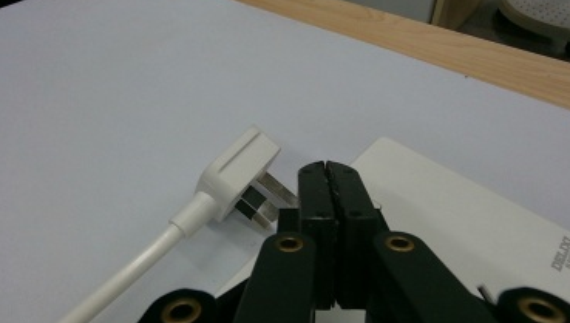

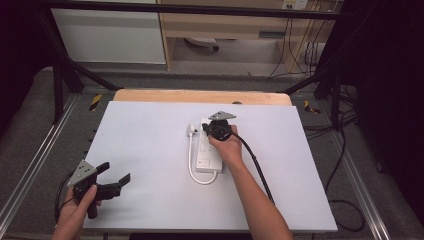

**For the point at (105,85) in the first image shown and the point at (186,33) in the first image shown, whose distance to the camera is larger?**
point at (186,33) in the first image shown

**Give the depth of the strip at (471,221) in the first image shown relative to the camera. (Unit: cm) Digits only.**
11.6

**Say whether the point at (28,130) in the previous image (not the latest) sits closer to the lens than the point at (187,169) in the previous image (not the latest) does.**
no

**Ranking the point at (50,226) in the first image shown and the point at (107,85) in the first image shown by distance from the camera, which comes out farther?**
point at (107,85) in the first image shown

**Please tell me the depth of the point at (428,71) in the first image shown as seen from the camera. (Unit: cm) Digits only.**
22.2

